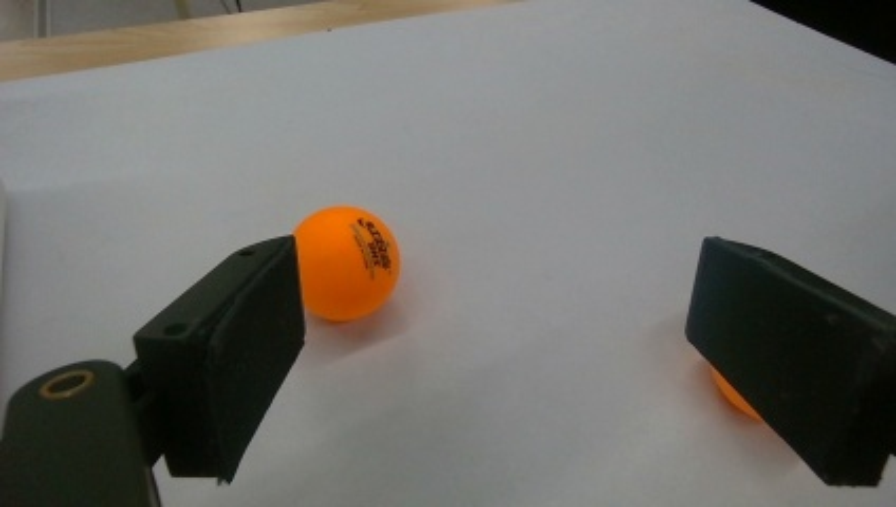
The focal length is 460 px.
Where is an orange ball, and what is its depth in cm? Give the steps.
Pixel: (345, 260)
Opposite edges: (341, 206), (357, 317)
Span in pixels = √((357 - 341)² + (317 - 206)²) = 112 px
Physical span ≈ 3.8 cm
Depth = focal length × physical span / span in pixels = 460 × 3.8 / 112 = 15.6 cm
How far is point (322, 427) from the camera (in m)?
0.14
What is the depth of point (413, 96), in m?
0.28
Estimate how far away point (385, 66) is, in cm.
30.1
